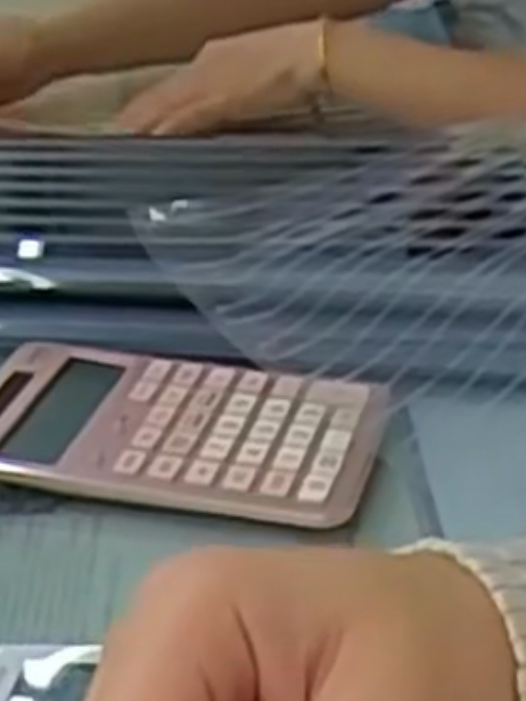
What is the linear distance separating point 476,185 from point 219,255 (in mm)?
147

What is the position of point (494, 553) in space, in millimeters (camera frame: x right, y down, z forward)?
(46, 40, 273)

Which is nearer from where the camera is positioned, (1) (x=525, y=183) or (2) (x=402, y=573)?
(2) (x=402, y=573)

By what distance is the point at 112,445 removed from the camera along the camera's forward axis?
0.556 metres

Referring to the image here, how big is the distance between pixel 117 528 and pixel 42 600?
4.8cm

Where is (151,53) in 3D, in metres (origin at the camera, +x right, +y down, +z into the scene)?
(-0.085, -0.225, 1.053)

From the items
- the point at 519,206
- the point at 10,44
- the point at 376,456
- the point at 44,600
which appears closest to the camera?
the point at 44,600

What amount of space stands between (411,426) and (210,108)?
0.391 metres

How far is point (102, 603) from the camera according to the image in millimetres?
501

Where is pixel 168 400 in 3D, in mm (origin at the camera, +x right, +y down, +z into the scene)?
(-41, 22, 591)

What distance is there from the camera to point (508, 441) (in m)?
0.589

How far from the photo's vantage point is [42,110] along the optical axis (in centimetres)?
104.6

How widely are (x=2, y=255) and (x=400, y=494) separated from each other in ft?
0.806

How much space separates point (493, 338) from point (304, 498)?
13.1 cm

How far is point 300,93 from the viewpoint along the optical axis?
3.051 ft

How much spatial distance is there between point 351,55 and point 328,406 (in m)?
0.391

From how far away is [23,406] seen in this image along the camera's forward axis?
0.586m

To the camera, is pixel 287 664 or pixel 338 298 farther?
pixel 338 298

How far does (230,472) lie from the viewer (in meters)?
0.536

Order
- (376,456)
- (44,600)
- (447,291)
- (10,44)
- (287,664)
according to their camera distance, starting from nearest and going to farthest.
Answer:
(287,664) < (44,600) < (376,456) < (447,291) < (10,44)

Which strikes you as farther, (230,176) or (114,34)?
(114,34)

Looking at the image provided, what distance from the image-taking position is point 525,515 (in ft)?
1.936

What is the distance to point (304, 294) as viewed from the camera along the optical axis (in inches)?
24.68
